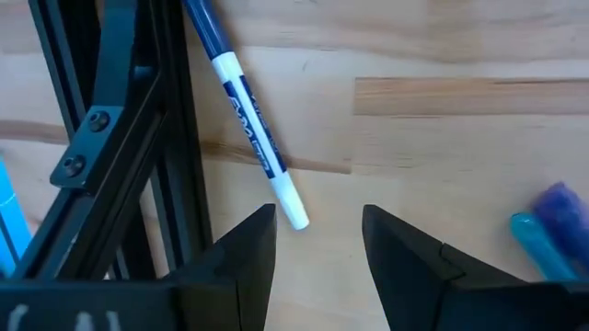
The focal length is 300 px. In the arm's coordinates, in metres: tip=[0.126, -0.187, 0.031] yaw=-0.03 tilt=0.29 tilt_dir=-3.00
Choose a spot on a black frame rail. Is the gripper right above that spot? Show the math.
Black frame rail: at (151, 138)
Spot straight below the gripper: (342, 175)
Gap right in the picture ≈ -0.085 m
Gap up in the picture ≈ 0.021 m
Picture right, in the arm's axes = (cos(yaw), sin(yaw)) = (cos(-0.03), sin(-0.03)) = (1.000, -0.030)
Picture up, in the arm's axes = (-sin(yaw), cos(yaw)) = (0.030, 1.000)
Move = gap right × picture right + gap up × picture up = -0.085 × (1.000, -0.030) + 0.021 × (0.030, 1.000) = (-0.084, 0.024) m
New position = tip + move = (0.126, -0.187) + (-0.084, 0.024) = (0.042, -0.163) m
Length of the move = √((-0.084)² + 0.024²) = 0.087 m
Lined up (within 0.02 m)? 0.087 ≥ 0.02, so no
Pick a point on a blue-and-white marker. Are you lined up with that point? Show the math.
Blue-and-white marker: at (245, 101)
Spot straight below the gripper: (342, 175)
Gap right in the picture ≈ -0.047 m
Gap up in the picture ≈ 0.036 m
Picture right, in the arm's axes = (cos(yaw), sin(yaw)) = (cos(-0.03), sin(-0.03)) = (1.000, -0.030)
Picture up, in the arm's axes = (-sin(yaw), cos(yaw)) = (0.030, 1.000)
Move = gap right × picture right + gap up × picture up = -0.047 × (1.000, -0.030) + 0.036 × (0.030, 1.000) = (-0.046, 0.037) m
New position = tip + move = (0.126, -0.187) + (-0.046, 0.037) = (0.080, -0.150) m
Length of the move = √((-0.046)² + 0.037²) = 0.059 m
Lined up (within 0.02 m)? 0.059 ≥ 0.02, so no
